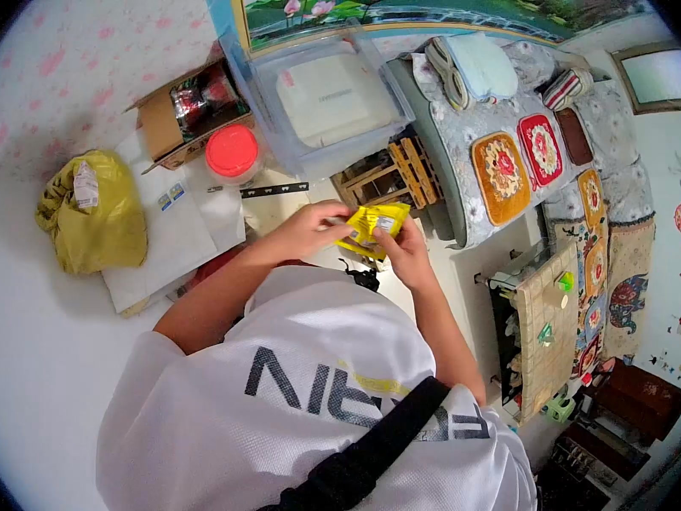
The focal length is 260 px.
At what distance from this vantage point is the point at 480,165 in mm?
916

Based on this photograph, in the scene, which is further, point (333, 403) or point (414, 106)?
point (414, 106)

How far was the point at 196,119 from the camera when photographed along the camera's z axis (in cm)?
54.9

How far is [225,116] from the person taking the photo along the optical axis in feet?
1.85

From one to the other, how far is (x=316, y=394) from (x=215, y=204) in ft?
2.07

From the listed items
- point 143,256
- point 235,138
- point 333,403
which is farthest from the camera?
point 143,256

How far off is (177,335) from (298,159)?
1.383 feet

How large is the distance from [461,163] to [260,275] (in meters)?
0.91

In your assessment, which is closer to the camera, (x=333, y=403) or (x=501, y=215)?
(x=333, y=403)

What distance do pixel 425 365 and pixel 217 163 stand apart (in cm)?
52.6

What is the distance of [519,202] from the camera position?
102.0 centimetres

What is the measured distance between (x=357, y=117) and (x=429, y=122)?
421 mm

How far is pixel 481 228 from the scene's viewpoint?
101.6 centimetres

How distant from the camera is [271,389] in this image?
0.565ft

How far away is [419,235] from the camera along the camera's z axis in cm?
38.7

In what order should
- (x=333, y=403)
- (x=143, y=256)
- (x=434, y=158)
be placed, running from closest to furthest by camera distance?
(x=333, y=403)
(x=143, y=256)
(x=434, y=158)

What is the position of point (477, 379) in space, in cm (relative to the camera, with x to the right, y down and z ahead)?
(22.2, 19.8, 34.7)

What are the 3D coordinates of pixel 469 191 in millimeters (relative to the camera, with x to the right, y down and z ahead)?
(526, -263, 956)

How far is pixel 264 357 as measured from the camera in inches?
7.57

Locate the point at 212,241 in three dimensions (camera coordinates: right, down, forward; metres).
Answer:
(-0.354, -0.040, 0.669)

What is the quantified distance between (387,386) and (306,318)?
107 millimetres

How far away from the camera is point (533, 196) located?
42.34 inches
